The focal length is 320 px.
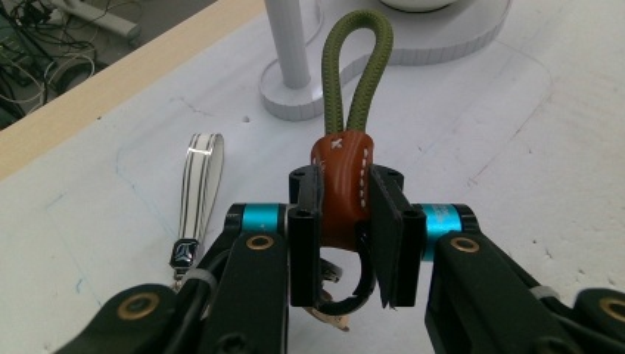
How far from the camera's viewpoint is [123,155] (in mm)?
236

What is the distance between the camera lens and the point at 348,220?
8.7 centimetres

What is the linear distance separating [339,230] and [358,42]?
0.206m

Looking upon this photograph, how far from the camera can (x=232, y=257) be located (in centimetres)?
6.5

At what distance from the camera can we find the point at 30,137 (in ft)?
0.910

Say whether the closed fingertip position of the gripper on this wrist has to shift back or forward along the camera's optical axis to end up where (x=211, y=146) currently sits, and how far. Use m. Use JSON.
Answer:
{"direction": "forward", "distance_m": 0.093}

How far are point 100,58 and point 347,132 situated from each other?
1554mm

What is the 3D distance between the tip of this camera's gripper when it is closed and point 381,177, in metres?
0.028

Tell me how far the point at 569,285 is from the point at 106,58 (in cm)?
158.0

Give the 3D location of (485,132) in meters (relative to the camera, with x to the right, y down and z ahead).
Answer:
(0.119, -0.031, 0.219)

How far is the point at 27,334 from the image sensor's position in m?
0.180

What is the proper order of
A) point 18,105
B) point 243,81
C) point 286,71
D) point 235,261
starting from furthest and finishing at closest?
point 18,105, point 243,81, point 286,71, point 235,261

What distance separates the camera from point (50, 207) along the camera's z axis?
219 mm

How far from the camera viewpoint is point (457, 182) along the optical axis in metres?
0.203

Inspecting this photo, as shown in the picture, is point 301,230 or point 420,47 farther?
point 420,47

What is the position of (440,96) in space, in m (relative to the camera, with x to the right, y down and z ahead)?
(0.095, -0.060, 0.237)

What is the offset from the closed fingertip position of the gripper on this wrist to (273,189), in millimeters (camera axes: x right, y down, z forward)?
(-35, 1, 98)

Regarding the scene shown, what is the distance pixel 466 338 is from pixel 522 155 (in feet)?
0.609

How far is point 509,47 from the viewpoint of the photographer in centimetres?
25.5

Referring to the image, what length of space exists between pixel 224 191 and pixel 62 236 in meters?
0.109

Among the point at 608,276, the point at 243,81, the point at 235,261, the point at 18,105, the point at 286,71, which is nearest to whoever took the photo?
the point at 235,261

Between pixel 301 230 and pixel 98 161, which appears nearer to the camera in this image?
pixel 301 230

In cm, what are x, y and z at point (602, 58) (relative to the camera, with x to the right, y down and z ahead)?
(22.0, -9.0, 24.2)

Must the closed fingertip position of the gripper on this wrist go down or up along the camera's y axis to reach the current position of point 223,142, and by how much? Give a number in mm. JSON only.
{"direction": "up", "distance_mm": 32}

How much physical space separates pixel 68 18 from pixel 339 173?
1.878m

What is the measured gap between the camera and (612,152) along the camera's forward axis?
0.665 ft
